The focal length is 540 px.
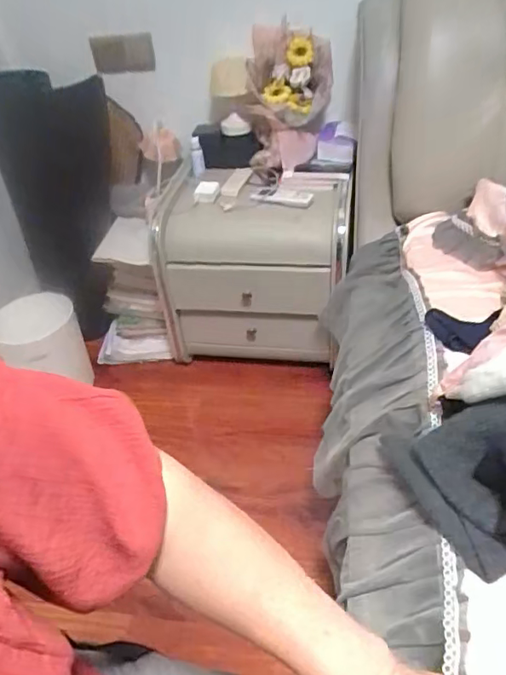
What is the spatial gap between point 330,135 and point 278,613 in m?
1.281

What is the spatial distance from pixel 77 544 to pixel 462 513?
479 millimetres

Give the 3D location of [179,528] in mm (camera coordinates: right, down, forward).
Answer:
(-49, 128, 360)

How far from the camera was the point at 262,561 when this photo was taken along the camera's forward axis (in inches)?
14.25

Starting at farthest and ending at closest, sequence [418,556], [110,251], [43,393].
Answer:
[110,251] > [418,556] > [43,393]

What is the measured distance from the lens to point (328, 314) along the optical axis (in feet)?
4.334

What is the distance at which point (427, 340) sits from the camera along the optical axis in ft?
2.893

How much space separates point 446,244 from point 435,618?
70.9 cm

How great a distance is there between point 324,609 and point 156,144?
4.594 ft

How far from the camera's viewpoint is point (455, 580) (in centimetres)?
60.6

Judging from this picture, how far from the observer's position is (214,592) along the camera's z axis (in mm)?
360

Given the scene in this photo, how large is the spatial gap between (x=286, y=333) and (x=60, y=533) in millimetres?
1129

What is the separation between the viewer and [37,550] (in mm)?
276

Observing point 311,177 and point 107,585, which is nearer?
point 107,585

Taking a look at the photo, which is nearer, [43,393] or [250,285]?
[43,393]

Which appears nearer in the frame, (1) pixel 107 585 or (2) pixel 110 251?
(1) pixel 107 585

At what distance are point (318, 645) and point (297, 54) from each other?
51.81 inches

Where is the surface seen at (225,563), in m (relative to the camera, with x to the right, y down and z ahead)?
(-0.018, 0.150, 0.359)

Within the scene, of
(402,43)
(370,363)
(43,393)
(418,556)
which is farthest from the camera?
(402,43)

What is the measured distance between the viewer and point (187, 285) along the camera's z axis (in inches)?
53.07

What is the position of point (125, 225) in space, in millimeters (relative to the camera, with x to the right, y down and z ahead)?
(-368, -324, 1561)

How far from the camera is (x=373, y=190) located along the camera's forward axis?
3.753 feet

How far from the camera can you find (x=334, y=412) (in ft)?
3.295
